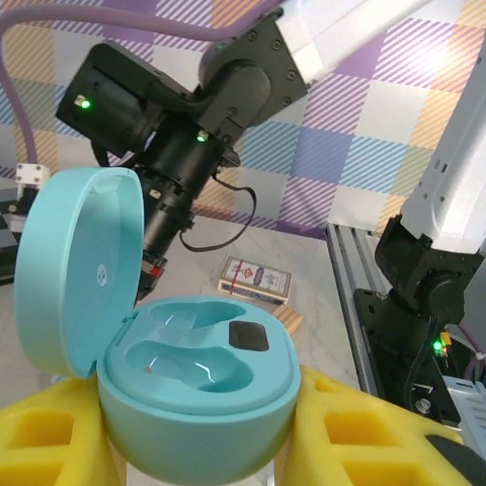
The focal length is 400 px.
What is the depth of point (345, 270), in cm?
59.3
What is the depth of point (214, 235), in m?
0.64
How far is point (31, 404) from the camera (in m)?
0.07
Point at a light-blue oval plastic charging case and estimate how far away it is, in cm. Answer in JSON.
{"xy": [198, 377], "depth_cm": 7.8}
